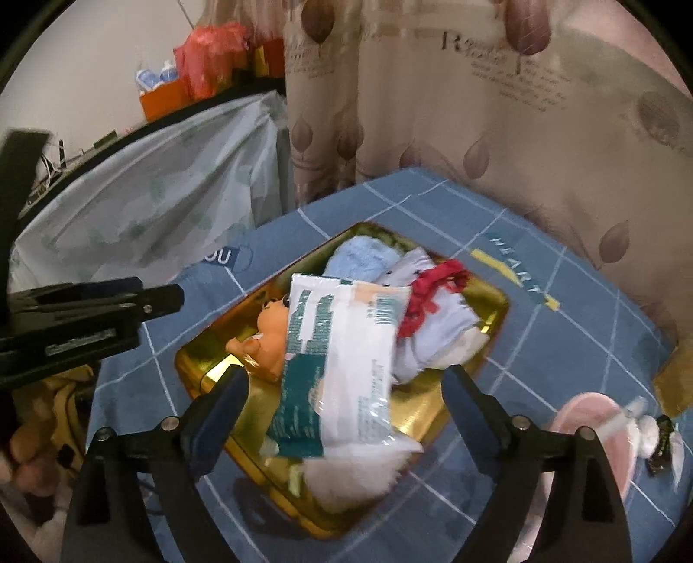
<question>What is the distance between the rolled light blue towel at (359, 256) and the spot at (421, 297), measured point to point (m)?</question>
<answer>0.086 metres.</answer>
<question>How far does the spot at (170, 123) lie from the point of view of this shot (m)?</question>
<answer>0.441 metres.</answer>
<question>Find the white-and-green tissue pack. Give the pixel, then the depth in m.</question>
<answer>(341, 368), 0.150 metres</answer>
<question>camera to the spot at (400, 327) longer than camera to the spot at (196, 425)? (Y/N)</question>
<answer>Y.</answer>
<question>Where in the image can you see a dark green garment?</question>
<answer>Not in this picture.</answer>
